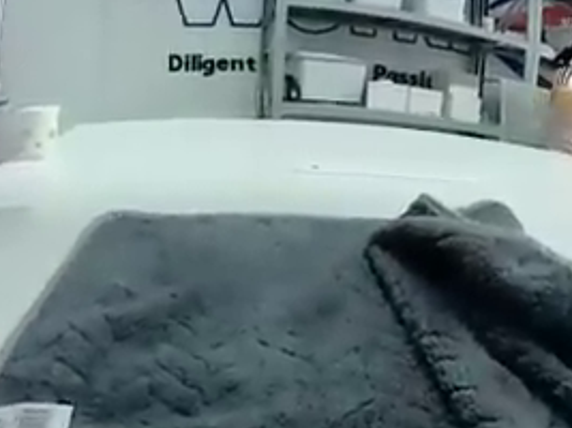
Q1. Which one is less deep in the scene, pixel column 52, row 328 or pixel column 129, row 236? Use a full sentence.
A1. When pixel column 52, row 328 and pixel column 129, row 236 are compared by distance to the camera, the closer is pixel column 52, row 328.

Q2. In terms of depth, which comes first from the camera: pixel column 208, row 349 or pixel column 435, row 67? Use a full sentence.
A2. In this photo, of pixel column 208, row 349 and pixel column 435, row 67, the one closer to the camera is pixel column 208, row 349.

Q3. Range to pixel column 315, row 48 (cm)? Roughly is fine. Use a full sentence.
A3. The depth of pixel column 315, row 48 is 279 centimeters.

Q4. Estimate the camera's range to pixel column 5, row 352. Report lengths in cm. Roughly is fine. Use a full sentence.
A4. The distance from the camera to pixel column 5, row 352 comes out to 19 centimeters.

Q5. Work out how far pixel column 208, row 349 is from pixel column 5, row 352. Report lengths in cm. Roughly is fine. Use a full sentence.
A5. The straight-line distance between pixel column 208, row 349 and pixel column 5, row 352 is 11 centimeters.

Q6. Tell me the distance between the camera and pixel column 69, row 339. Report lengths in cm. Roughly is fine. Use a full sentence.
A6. In camera coordinates, pixel column 69, row 339 has a depth of 20 centimeters.

